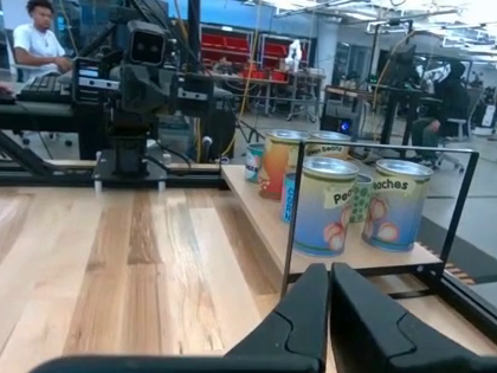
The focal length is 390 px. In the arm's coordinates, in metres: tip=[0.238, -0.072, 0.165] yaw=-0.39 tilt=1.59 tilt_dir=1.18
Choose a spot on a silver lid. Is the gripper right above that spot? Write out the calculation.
Silver lid: pixel (395, 166)
Spot straight below the gripper: below the picture
Error right in the picture ≈ 0.121 m
Error up in the picture ≈ 0.364 m
Picture right, in the arm's axes = (cos(yaw), sin(yaw)) = (cos(-0.39), sin(-0.39)) = (0.925, -0.380)
Picture up, in the arm's axes = (-sin(yaw), cos(yaw)) = (0.380, 0.925)
Move = error right × picture right + error up × picture up = 0.121 × (0.925, -0.380) + 0.364 × (0.380, 0.925) = (0.250, 0.291) m
Target = tip + move = (0.238, -0.072) + (0.250, 0.291) = (0.488, 0.219) m
Distance to move = √(0.250² + 0.291²) = 0.384 m
Lined up (within 0.02 m)? 0.384 ≥ 0.02, so no
